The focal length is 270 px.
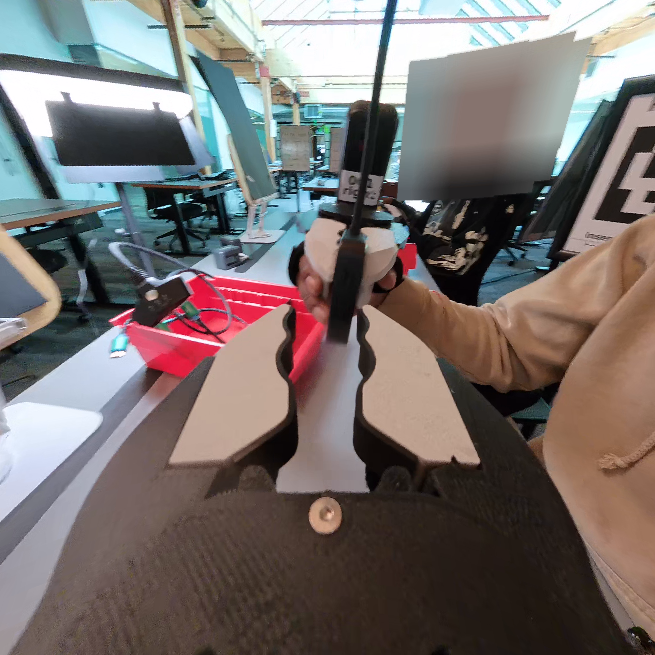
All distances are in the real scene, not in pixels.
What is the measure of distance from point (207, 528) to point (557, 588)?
5.9 cm

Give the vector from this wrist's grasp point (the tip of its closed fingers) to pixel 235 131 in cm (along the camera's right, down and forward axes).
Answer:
(-32.7, -68.9, 83.5)

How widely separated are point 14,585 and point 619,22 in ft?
25.03

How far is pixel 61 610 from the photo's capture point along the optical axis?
0.04 m

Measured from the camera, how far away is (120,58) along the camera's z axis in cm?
453.5

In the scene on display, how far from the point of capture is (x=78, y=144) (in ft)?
1.20

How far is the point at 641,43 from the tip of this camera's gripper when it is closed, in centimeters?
724.8

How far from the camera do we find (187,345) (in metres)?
0.40

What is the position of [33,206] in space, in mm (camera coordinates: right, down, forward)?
(-1745, -717, 1634)

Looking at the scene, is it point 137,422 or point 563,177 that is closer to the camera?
point 137,422

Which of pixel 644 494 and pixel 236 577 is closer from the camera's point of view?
pixel 236 577

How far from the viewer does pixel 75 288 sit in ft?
8.02

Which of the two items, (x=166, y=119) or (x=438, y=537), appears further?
(x=166, y=119)

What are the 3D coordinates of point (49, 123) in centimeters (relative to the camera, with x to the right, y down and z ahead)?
(-34.8, -25.5, 34.4)

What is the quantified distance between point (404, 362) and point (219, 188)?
3.83 meters

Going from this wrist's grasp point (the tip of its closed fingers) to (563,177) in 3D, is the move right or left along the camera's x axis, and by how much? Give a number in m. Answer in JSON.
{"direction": "right", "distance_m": 0.572}

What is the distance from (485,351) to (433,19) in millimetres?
6478

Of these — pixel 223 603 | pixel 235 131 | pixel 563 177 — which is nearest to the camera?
pixel 223 603

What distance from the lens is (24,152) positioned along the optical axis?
377.4cm

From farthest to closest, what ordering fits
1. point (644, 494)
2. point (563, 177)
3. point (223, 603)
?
point (563, 177), point (644, 494), point (223, 603)

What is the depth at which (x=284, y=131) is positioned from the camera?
7.277 feet

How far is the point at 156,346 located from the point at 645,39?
7.32 meters

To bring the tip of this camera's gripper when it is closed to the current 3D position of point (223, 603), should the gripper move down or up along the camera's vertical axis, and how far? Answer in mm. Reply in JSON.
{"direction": "down", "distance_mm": 49}

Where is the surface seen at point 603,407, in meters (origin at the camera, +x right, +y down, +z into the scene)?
(0.292, 0.084, 0.290)

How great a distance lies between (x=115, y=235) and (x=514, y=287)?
4983 millimetres

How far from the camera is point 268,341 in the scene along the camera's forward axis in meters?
0.10

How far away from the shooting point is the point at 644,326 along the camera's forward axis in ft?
0.90
